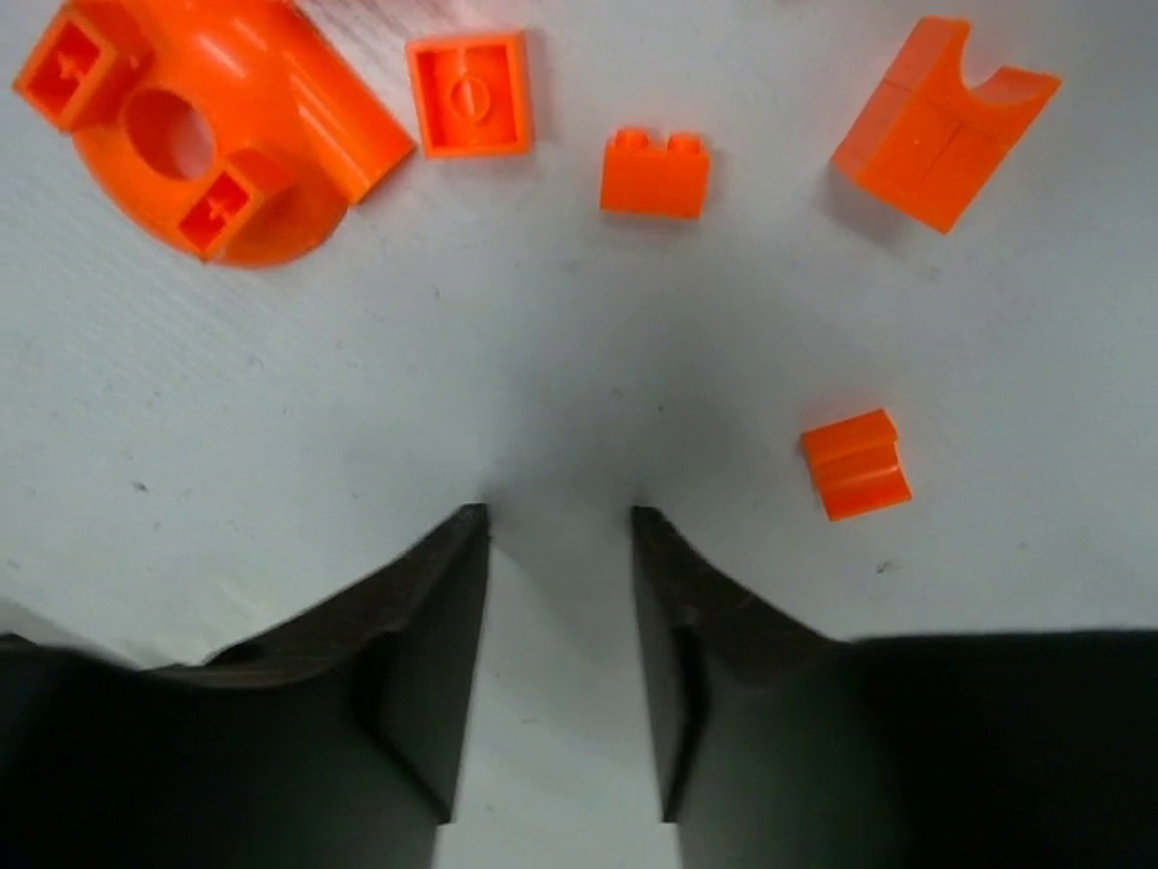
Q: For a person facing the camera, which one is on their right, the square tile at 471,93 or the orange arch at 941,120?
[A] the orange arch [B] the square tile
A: B
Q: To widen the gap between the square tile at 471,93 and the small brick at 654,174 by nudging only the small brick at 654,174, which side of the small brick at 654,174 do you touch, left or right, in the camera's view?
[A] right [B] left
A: B
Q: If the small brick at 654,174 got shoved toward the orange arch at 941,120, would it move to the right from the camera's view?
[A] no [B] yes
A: B
